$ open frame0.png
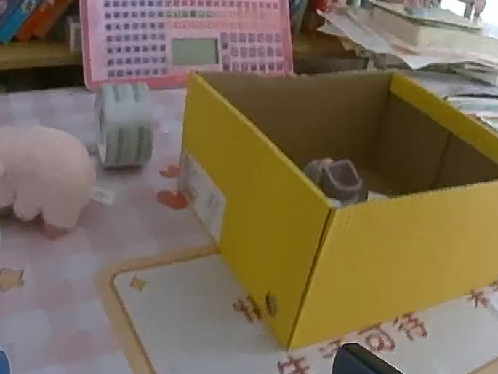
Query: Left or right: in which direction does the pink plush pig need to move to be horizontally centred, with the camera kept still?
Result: right
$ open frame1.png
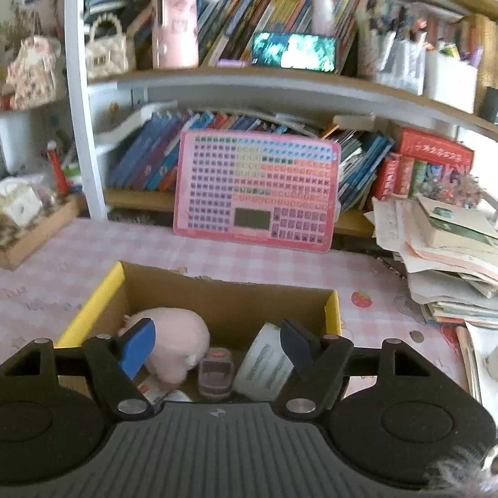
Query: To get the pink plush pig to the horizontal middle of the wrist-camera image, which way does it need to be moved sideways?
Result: right
